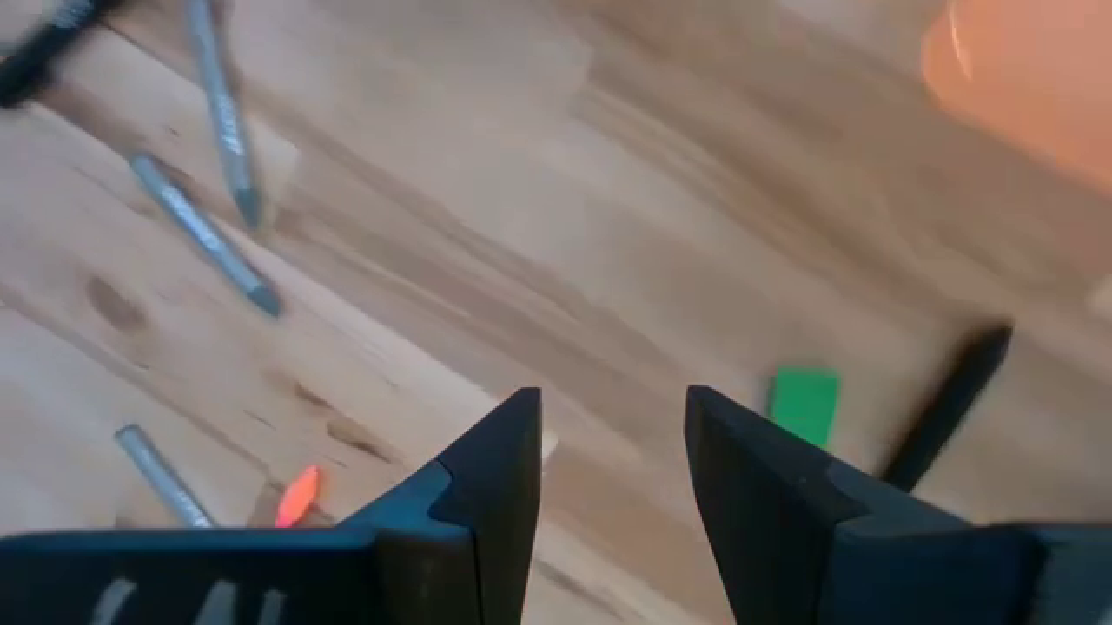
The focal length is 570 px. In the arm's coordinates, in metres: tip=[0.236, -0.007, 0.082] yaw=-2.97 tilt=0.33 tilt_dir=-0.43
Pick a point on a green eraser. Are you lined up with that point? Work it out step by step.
Green eraser: pixel (803, 405)
Going straight down, the gripper lands at: (671, 322)
Gap right in the picture ≈ 0.045 m
Gap up in the picture ≈ -0.026 m
Picture right, in the arm's axes = (cos(yaw), sin(yaw)) = (cos(-2.97), sin(-2.97)) = (-0.985, -0.171)
Picture up, in the arm's axes = (-sin(yaw), cos(yaw)) = (0.171, -0.985)
Move = gap right · picture right + gap up · picture up = 0.045 · (-0.985, -0.171) + (-0.026) · (0.171, -0.985) = (-0.049, 0.018) m
Target = tip + move = (0.236, -0.007) + (-0.049, 0.018) = (0.187, 0.011) m
Distance to move = √((-0.049)² + 0.018²) = 0.052 m
Lined up (within 0.02 m)? 0.052 ≥ 0.02, so no
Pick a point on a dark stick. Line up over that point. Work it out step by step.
Dark stick: pixel (947, 408)
Going straight down, the gripper lands at: (671, 322)
Gap right in the picture ≈ 0.089 m
Gap up in the picture ≈ -0.024 m
Picture right, in the arm's axes = (cos(yaw), sin(yaw)) = (cos(-2.97), sin(-2.97)) = (-0.985, -0.171)
Picture up, in the arm's axes = (-sin(yaw), cos(yaw)) = (0.171, -0.985)
Move = gap right · picture right + gap up · picture up = 0.089 · (-0.985, -0.171) + (-0.024) · (0.171, -0.985) = (-0.092, 0.008) m
Target = tip + move = (0.236, -0.007) + (-0.092, 0.008) = (0.144, 0.001) m
Distance to move = √((-0.092)² + 0.008²) = 0.092 m
Lined up to begin with (within 0.02 m)? 0.092 ≥ 0.02, so no
